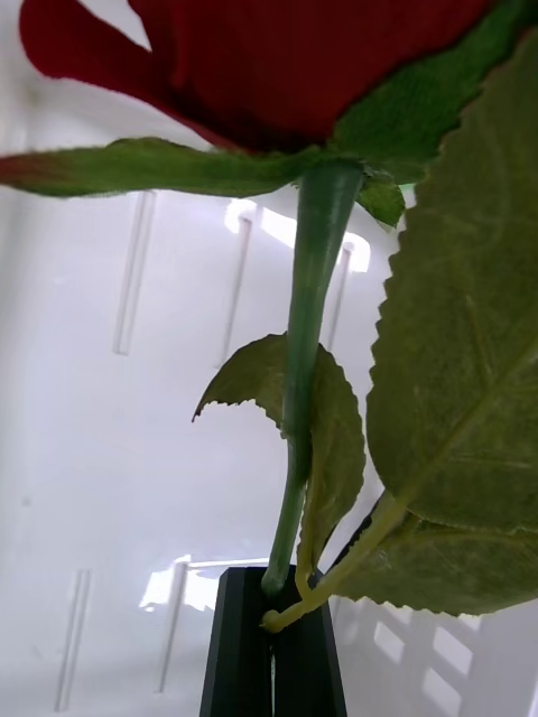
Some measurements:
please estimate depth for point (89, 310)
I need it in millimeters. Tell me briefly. Relative to the camera, point (89, 310) sits at a depth of 191 mm.
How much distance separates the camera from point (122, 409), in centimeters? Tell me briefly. Seen from the camera, point (122, 409) lies at a depth of 20 cm.
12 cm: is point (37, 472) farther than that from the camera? Yes
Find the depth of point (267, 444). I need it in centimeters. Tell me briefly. Point (267, 444) appears at a camera distance of 24 cm.
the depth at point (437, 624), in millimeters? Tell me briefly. The estimated depth of point (437, 624) from the camera is 254 mm.
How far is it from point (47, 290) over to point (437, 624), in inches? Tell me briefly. The distance of point (47, 290) from point (437, 624) is about 11 in.
